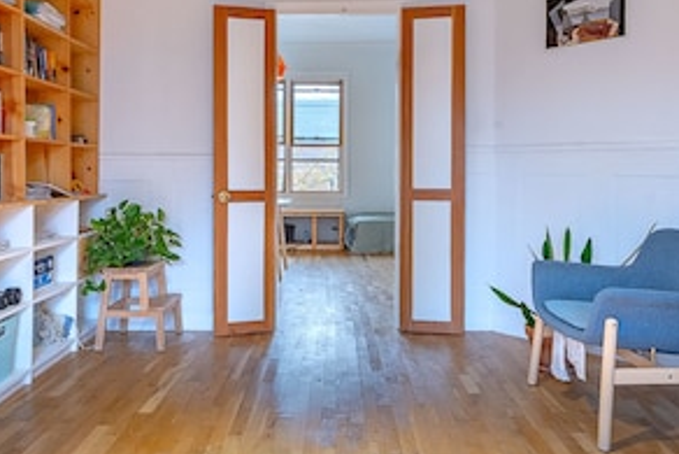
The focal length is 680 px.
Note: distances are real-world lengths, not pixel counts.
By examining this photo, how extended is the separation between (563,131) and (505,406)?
5.68ft

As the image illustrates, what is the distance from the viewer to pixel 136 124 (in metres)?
4.31

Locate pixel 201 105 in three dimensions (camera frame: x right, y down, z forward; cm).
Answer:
(-90, -78, 431)

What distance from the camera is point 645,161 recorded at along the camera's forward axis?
357cm

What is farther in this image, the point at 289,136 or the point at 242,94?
the point at 289,136

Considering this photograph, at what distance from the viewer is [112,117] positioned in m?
4.31

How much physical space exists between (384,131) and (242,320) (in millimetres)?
5202

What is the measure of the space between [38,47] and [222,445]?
2.39 meters

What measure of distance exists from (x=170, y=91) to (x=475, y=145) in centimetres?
199

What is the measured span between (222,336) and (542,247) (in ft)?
6.54

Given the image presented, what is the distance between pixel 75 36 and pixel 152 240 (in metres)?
1.38

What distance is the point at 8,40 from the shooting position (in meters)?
3.12

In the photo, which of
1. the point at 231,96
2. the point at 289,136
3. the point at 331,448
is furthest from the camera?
the point at 289,136

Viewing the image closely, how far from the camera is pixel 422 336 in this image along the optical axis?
4229mm

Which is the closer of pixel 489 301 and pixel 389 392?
pixel 389 392

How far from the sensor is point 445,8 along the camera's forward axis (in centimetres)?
414

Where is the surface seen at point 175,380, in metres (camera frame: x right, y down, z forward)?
(-0.81, 0.75, 3.30)

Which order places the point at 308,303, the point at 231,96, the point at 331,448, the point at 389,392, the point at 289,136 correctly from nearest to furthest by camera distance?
1. the point at 331,448
2. the point at 389,392
3. the point at 231,96
4. the point at 308,303
5. the point at 289,136

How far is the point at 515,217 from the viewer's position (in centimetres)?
421

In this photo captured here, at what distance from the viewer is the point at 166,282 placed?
4325mm

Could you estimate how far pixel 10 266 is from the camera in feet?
10.2

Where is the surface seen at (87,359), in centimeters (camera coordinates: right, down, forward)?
(-137, 71, 363)

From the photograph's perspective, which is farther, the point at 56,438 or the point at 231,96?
the point at 231,96
